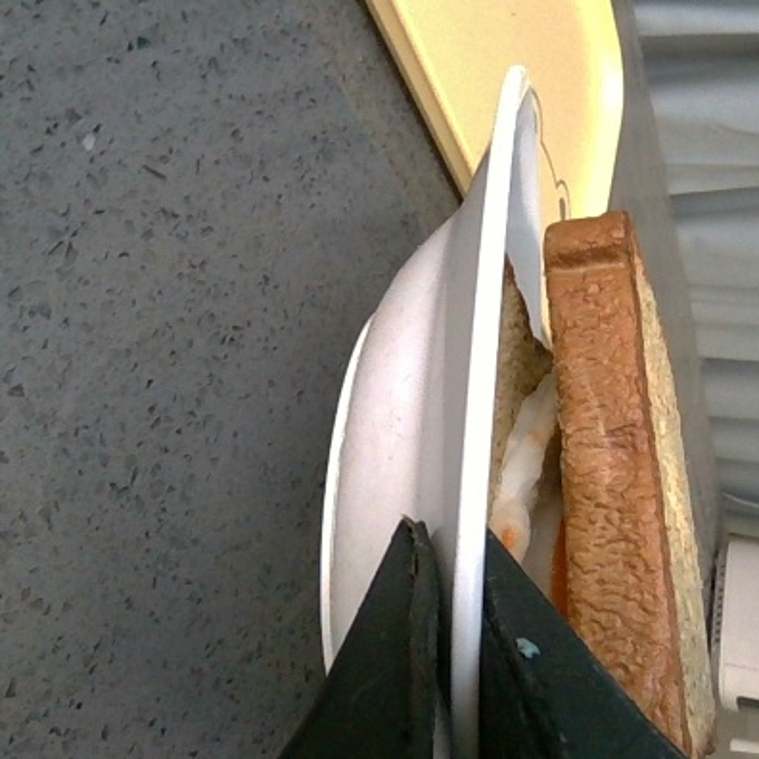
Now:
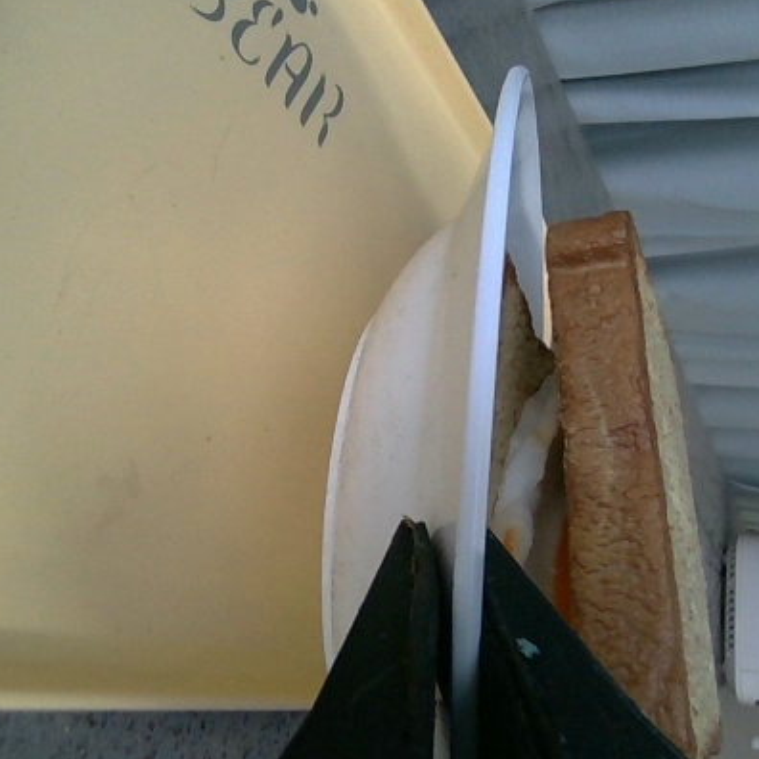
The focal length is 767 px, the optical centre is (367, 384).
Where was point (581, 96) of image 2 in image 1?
[644, 7]
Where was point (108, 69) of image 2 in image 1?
out of view
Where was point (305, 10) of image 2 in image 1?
out of view
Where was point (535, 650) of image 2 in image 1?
on the gripper
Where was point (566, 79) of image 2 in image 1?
out of view
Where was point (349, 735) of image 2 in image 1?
on the gripper
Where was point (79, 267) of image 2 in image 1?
out of view
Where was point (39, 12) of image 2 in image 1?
out of view
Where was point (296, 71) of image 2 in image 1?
out of view
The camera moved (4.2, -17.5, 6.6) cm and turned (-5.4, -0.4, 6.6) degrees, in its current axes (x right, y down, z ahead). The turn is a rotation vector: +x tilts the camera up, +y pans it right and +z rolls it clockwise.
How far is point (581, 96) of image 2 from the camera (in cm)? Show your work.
Same point in image 1: (644, 7)
Lens distortion: small
With the camera's turn undone = (644, 7) rotated by (5.4, 0.4, -6.6) degrees = (613, -121)
Disparity in y = -121 - 96 = -217 px
Pixels from centre = -121 - 384 = -505 px
Depth = (focal length * move down - pixels from centre * move ahead) / disparity = (767 * (-17.5) - (-505) * 6.6) / (-217) = (-13422.5 - (-3333)) / (-217) = -10089.5 / (-217) = 46.5 cm
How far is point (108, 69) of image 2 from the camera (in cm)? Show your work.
Same point in image 1: out of view, so can't triangulate
Depth by eye ≈ 15.2 cm
